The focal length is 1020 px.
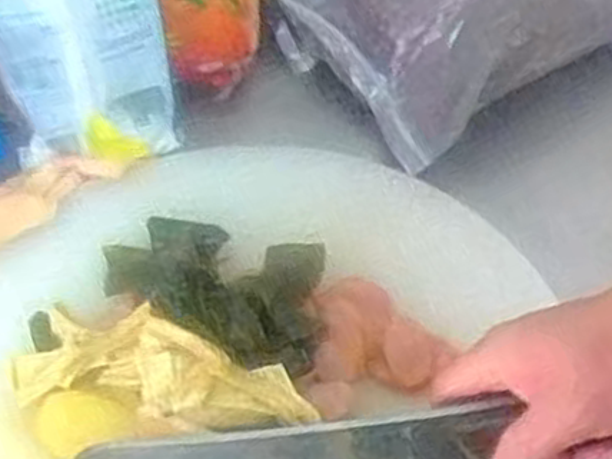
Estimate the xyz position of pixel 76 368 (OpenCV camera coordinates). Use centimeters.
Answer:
(-13.8, 8.4, 61.5)

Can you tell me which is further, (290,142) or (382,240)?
(290,142)

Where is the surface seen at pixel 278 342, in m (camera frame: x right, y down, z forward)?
(-0.017, 0.068, 0.616)

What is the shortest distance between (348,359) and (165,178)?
0.206 metres

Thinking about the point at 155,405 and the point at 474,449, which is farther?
the point at 155,405

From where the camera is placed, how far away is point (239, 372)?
60.1 cm

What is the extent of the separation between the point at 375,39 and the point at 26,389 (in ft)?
1.237

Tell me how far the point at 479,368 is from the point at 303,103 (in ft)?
1.244

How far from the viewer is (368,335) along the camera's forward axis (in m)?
0.634

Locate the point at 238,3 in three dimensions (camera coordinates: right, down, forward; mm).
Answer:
(-54, -178, 814)

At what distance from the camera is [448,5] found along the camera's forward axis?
760 millimetres

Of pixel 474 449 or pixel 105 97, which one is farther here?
pixel 105 97

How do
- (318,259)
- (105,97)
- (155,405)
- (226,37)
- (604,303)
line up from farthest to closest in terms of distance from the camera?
(226,37)
(105,97)
(318,259)
(155,405)
(604,303)

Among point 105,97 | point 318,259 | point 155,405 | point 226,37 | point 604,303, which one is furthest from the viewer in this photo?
point 226,37

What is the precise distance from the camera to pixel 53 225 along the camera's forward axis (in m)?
0.690

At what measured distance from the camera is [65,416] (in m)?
0.603

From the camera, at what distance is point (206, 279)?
2.088ft

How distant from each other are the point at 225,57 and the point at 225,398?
32.8cm

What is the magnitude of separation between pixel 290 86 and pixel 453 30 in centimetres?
15.4

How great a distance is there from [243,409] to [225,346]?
4.2 cm

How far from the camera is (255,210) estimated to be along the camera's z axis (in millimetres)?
718

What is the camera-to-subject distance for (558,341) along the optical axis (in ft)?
1.554

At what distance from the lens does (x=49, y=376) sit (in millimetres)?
609
